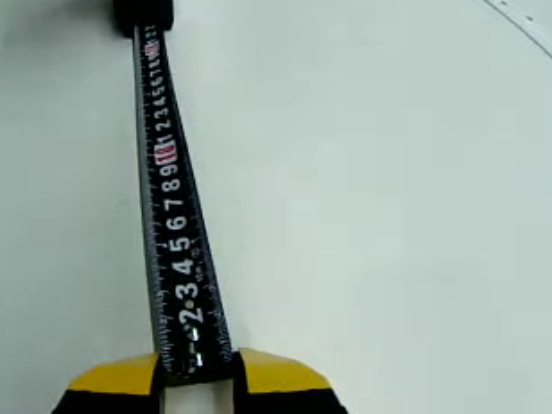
Need the farther of point (332, 271) and point (300, 160) from the camera. point (300, 160)
Need the farther of point (300, 319) and point (273, 128) from the camera. point (273, 128)
Need the farther of point (146, 241) and point (13, 174) from the camera. point (13, 174)
What depth would a depth sensor at the camera report for point (423, 402), in centimetres? approx. 12.9 centimetres
